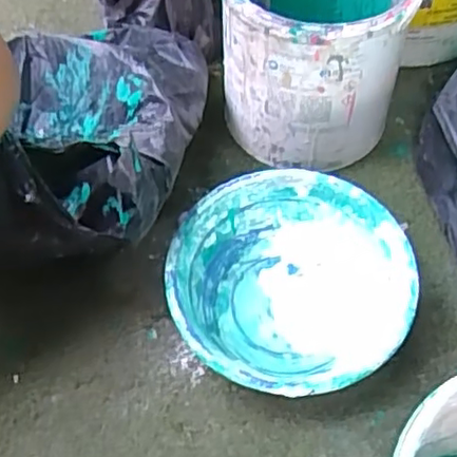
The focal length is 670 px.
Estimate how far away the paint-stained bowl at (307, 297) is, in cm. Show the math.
Endpoints: (163, 283), (420, 283)
True span ≈ 21.9 cm
Span in the image = 420 - 163 = 257 px
Depth = focal length * true span / span in the image = 670 * 21.9 / 257 = 57.1 cm
